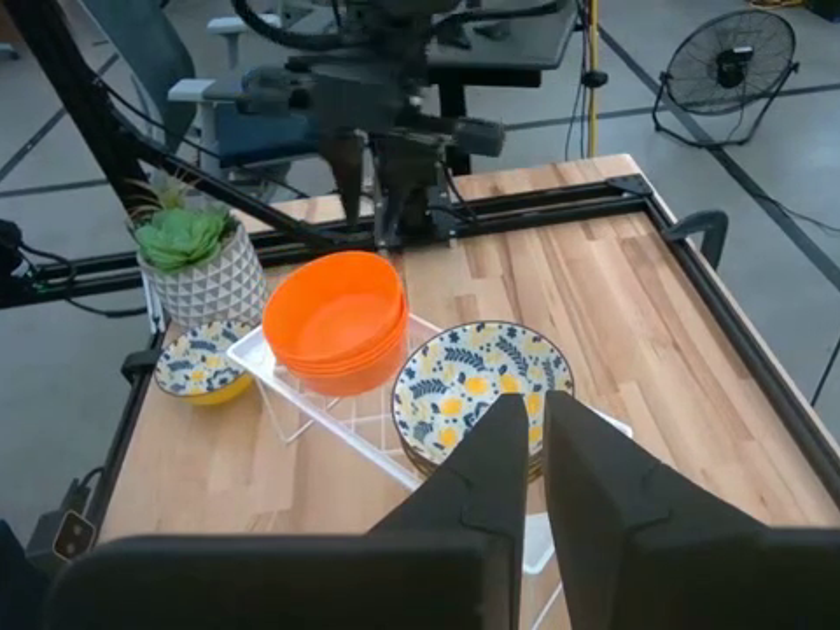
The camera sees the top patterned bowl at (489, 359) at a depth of 17.0 inches.
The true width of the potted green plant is 5.0 inches.
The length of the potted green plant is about 7.3 inches.
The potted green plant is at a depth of 26.6 inches.
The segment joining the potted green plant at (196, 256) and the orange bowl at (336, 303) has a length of 10.2 inches.
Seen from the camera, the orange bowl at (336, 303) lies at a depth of 20.8 inches.
